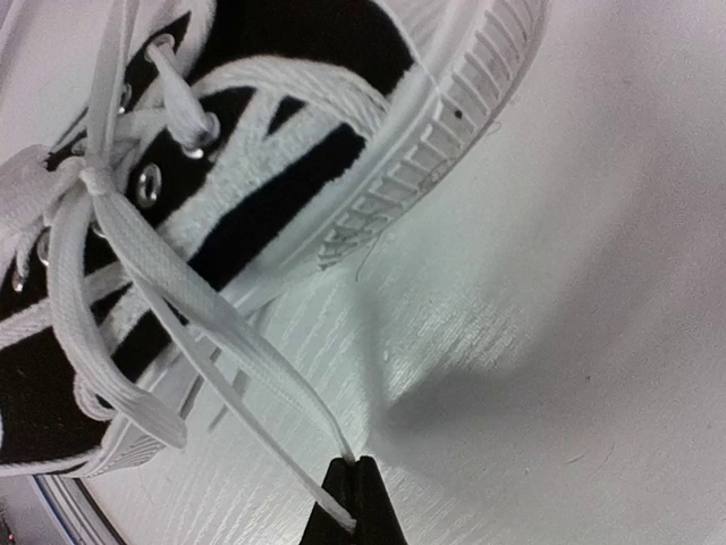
Input: Give the depth of the knot seen at <91, 179> relative to the camera. Roughly is fine.
Output: about 60 mm
Input: Give the depth of the surface at <402, 346> relative to the camera. Roughly is fine.
Output: about 100 mm
Input: Give the depth of the surface at <373, 178> relative to the camera. Roughly is fine.
Output: about 71 mm
Input: Give the depth of the surface at <165, 269> relative to the camera. Roughly is fine.
Output: about 62 mm
Input: Give the depth of the surface at <24, 281> relative to the camera. Roughly is fine.
Output: about 65 mm
